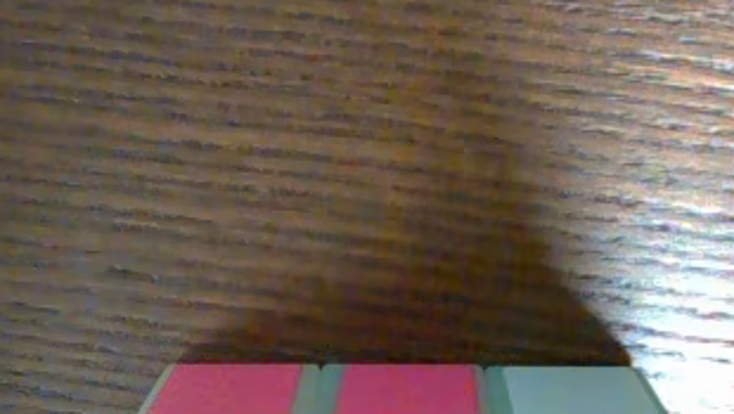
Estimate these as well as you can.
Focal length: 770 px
the point at (93, 400) observed depth: 0.093m
camera-to-point at (124, 74) distance: 0.083m
the point at (642, 242) depth from viewpoint: 0.087m
